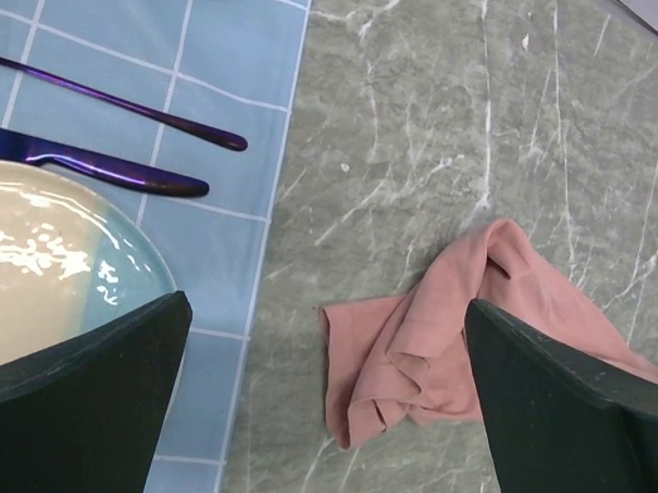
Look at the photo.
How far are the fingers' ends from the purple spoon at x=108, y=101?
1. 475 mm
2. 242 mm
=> 2
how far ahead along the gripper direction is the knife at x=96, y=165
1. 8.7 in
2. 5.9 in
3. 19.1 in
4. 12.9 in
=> 2
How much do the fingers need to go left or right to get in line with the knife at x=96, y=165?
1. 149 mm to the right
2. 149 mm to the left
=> 2
